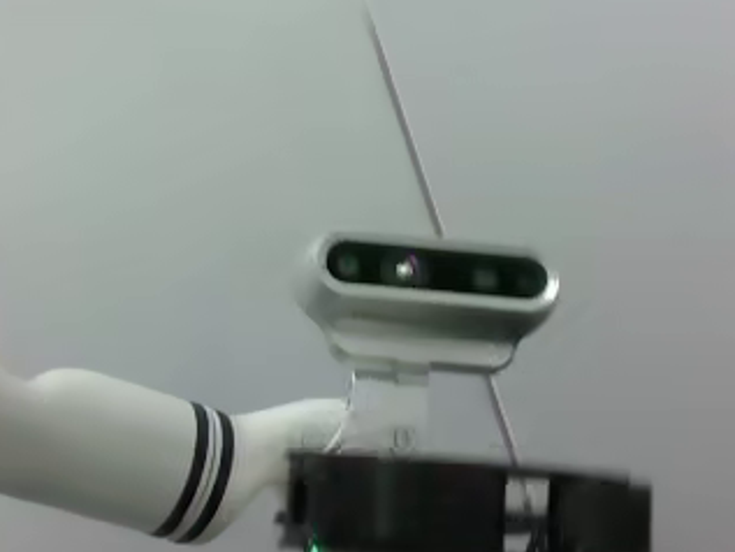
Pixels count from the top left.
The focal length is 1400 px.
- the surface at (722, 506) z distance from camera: 32 in.
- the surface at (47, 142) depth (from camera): 30 in.
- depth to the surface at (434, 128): 31 in.
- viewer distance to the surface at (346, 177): 31 in.
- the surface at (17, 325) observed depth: 30 in.
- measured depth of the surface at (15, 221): 30 in.
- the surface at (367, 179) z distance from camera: 31 in.
